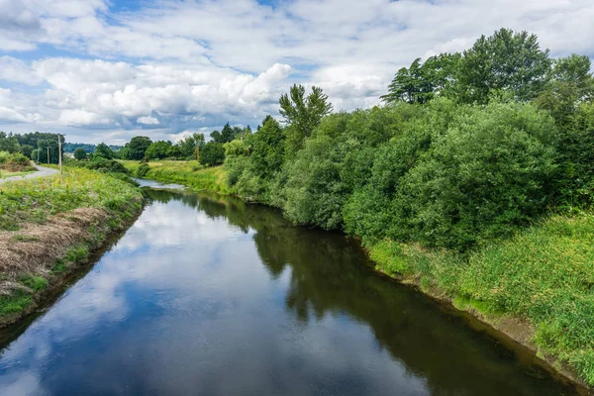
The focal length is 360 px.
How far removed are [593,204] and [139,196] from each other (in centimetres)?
5096

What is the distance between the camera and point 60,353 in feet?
45.7

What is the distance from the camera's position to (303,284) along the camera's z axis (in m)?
21.6

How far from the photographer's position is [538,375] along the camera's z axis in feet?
40.4

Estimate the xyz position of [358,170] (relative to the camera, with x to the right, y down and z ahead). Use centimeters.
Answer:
(505, -222, 2914)

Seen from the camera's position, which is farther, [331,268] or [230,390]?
[331,268]

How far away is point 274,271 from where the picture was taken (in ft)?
77.8

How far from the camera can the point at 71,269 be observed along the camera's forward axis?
2216 centimetres

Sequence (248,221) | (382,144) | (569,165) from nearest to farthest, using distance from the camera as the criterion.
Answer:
(569,165) → (382,144) → (248,221)

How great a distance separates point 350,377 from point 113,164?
7686cm

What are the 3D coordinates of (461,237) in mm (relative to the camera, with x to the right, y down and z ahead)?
(8380, 1988, 18141)

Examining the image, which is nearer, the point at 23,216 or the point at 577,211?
the point at 577,211

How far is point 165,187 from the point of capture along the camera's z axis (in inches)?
2896

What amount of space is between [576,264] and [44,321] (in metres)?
22.6

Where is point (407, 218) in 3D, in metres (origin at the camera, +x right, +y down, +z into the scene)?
(6.93, 1.27, 22.39)

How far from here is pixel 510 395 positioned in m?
11.6

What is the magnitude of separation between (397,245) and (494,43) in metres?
26.9

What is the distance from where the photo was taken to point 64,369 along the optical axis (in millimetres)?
12938

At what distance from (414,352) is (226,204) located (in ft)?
140

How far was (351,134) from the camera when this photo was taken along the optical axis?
110 ft

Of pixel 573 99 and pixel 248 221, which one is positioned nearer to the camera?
pixel 573 99

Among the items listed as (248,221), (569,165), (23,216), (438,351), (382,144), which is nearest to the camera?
(438,351)

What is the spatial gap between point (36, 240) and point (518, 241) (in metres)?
25.2
